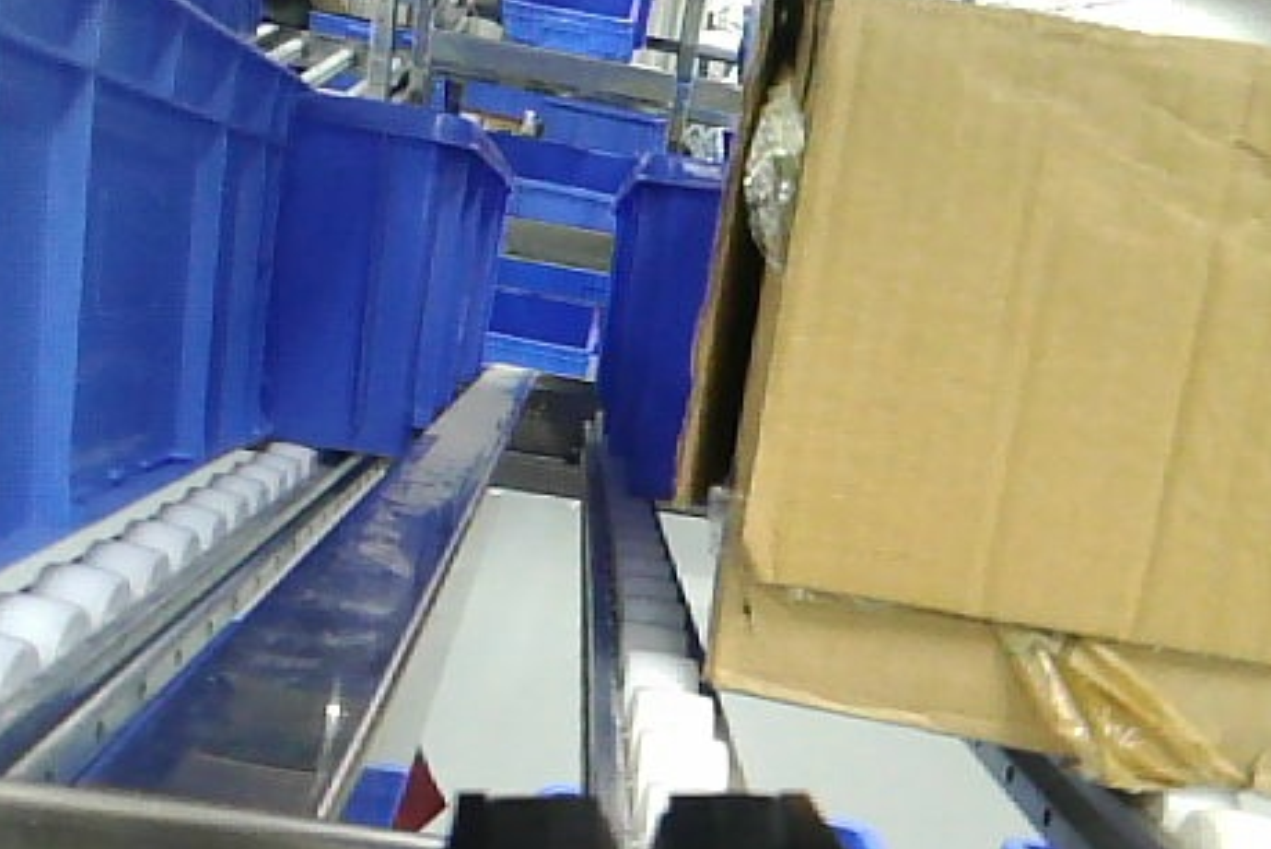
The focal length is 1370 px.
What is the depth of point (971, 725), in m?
0.420
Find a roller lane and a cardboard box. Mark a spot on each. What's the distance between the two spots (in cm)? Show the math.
Roller lane: pixel (167, 554), depth ≈ 50.0 cm
Cardboard box: pixel (1103, 374), depth ≈ 39.4 cm
Gap in the image plane ≈ 30.9 cm
Depth gap = 50.0 − 39.4 = 10.6 cm
Total distance = √(gap in the image plane² + depth gap²) = √(30.9² + 10.6²) = 32.7 cm
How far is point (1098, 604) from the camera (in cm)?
40.3
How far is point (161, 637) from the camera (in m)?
0.467
